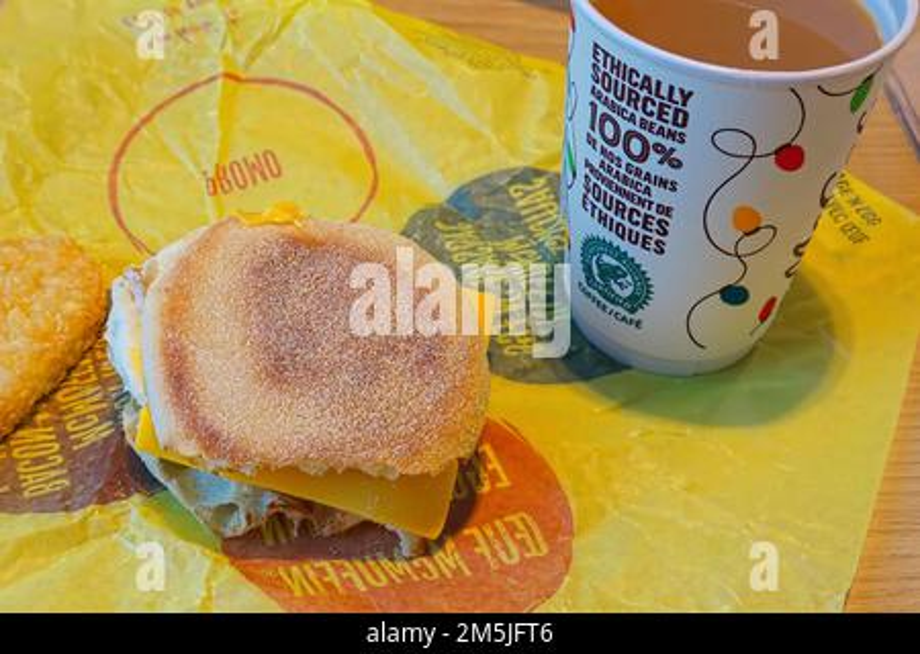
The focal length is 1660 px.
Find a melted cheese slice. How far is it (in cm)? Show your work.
Position in the image: (340, 489)
Endpoints: (135, 444), (446, 509)
Span in pixels = sqrt((446 - 135)**2 + (509 - 444)**2) = 318 px
True span ~ 8.4 cm
Distance = focal length * true span / span in pixels = 1660 * 8.4 / 318 = 43.8 cm
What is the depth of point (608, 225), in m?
0.468
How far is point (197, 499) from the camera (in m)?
0.443
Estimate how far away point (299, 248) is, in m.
0.465
